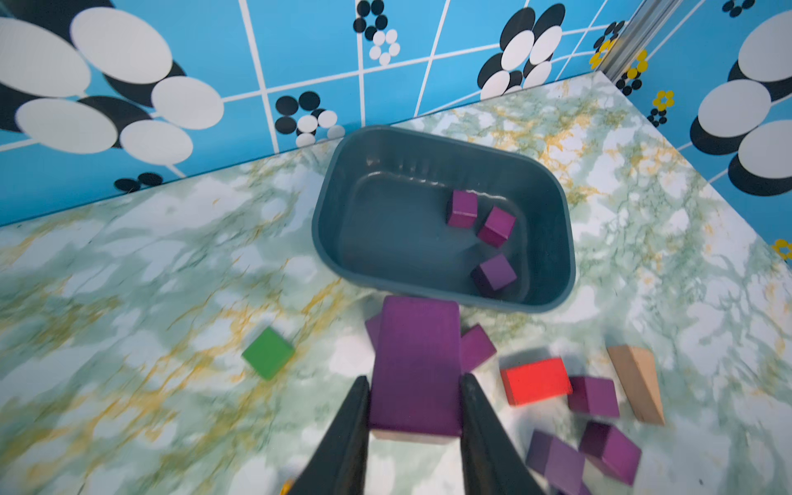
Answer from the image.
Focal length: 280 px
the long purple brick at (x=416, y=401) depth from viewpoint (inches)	3.5
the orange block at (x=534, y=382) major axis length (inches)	2.5
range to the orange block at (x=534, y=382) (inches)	10.3
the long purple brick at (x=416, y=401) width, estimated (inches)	1.2
